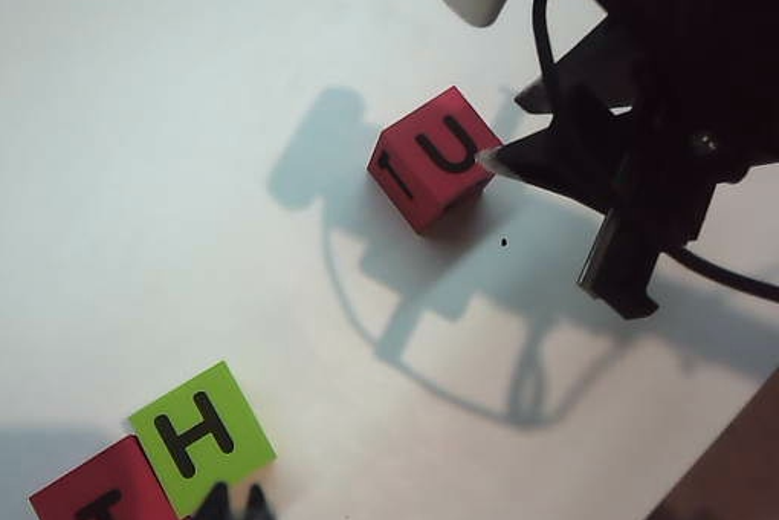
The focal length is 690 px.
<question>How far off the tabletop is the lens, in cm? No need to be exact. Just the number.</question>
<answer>38</answer>
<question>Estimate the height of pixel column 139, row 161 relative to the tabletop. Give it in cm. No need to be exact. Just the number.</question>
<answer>0</answer>
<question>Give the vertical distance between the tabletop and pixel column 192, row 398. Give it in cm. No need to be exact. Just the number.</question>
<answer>5</answer>
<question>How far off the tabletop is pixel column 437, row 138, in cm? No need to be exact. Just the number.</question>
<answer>5</answer>
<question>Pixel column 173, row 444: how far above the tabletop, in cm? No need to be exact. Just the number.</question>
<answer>5</answer>
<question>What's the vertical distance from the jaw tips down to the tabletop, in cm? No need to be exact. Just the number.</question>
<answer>28</answer>
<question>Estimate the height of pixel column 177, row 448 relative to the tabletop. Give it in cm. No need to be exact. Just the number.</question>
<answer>5</answer>
